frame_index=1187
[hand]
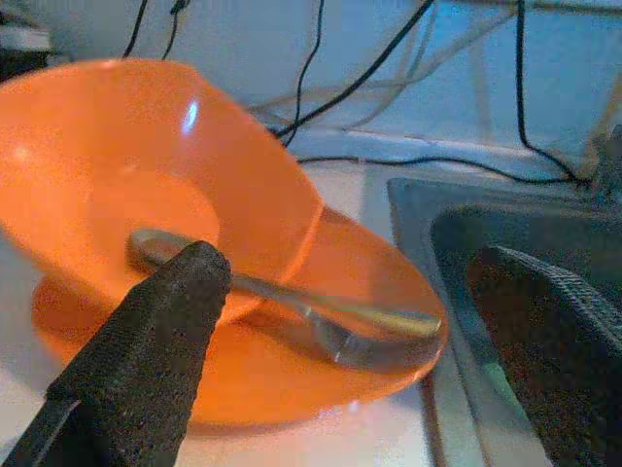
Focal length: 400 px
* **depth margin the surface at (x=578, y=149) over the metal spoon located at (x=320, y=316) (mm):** 265
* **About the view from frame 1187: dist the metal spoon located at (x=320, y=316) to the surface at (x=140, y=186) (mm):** 160
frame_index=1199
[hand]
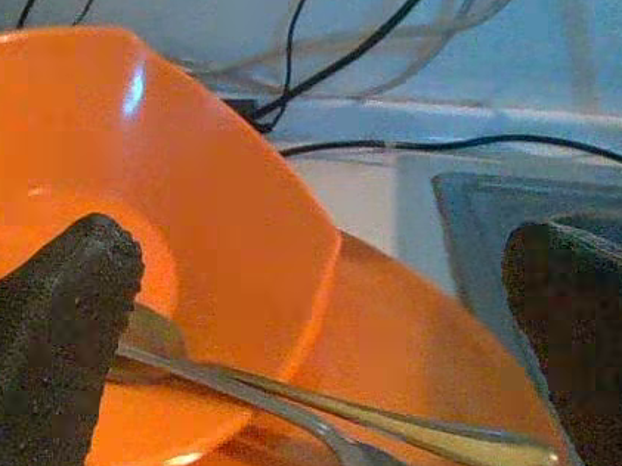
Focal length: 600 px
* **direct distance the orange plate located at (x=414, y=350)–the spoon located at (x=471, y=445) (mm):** 68
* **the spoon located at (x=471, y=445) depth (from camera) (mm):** 207
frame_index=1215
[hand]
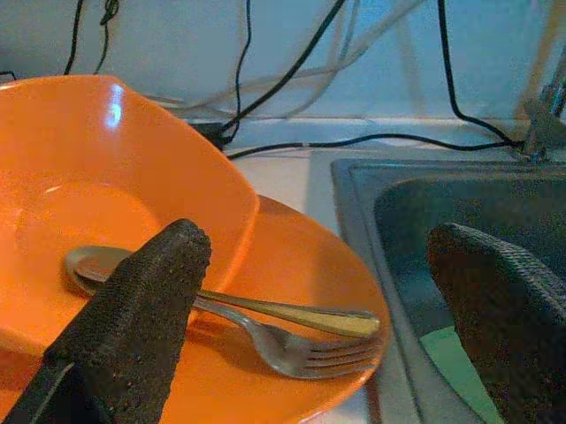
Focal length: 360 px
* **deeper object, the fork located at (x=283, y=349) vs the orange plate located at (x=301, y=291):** orange plate
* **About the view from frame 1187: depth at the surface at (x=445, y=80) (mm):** 471
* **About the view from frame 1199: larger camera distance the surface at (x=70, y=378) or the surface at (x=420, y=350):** surface at (x=420, y=350)
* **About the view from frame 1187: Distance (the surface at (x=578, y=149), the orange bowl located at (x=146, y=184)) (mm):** 499
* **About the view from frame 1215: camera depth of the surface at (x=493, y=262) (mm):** 73
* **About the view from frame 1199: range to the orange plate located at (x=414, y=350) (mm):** 271
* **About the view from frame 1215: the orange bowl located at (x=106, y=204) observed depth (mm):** 265
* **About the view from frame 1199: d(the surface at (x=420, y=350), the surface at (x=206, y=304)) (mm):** 98
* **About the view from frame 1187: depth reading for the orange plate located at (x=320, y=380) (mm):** 194
